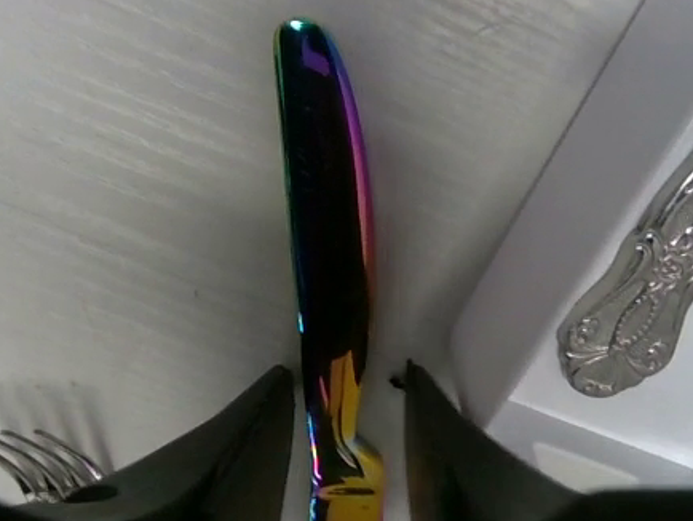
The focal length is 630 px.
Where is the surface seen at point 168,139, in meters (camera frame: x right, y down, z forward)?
(-0.034, -0.023, 0.124)

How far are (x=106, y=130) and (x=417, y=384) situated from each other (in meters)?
0.078

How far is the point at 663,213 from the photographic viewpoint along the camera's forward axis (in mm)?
125

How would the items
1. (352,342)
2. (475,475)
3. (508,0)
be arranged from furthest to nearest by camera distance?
(352,342)
(508,0)
(475,475)

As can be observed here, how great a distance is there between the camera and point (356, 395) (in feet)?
0.456

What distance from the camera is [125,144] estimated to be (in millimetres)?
125

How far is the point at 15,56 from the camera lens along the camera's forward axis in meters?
0.118

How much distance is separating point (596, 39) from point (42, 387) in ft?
0.467

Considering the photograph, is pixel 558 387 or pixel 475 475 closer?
pixel 475 475

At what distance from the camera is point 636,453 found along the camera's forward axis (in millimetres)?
153

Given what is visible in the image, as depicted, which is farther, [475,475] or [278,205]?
[278,205]

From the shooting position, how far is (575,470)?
0.158 metres

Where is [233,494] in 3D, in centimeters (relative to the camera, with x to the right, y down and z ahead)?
(-1.4, 3.0, 7.9)

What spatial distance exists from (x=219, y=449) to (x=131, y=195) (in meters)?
0.062

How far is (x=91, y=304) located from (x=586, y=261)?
0.104 meters

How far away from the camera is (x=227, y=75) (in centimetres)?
11.9

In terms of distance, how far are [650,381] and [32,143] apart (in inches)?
5.67

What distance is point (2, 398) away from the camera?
0.496ft

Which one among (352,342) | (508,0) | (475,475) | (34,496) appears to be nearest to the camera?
(475,475)

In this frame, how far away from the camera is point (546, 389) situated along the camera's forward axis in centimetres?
14.5

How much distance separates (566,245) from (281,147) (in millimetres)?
57

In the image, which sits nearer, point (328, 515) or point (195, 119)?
point (195, 119)

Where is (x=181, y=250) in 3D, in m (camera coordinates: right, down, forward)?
(-0.035, -0.002, 0.134)
